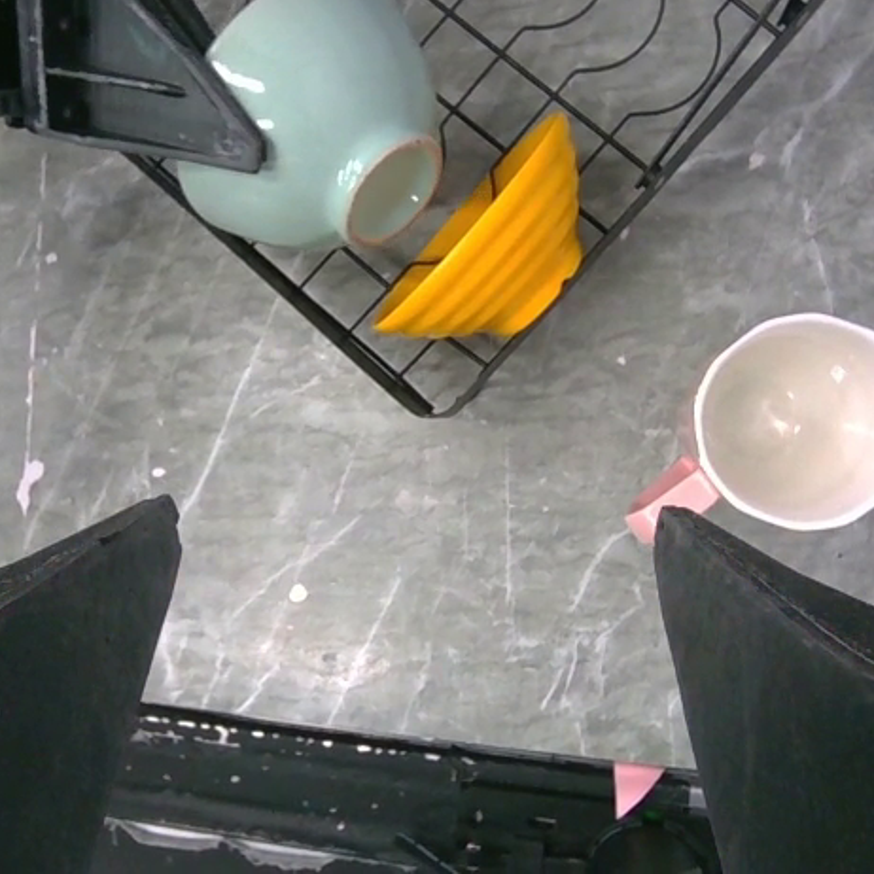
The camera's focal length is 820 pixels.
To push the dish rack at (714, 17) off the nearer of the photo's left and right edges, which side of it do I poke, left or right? left
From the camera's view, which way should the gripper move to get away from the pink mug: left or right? left
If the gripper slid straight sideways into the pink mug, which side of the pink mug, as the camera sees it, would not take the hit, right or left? right
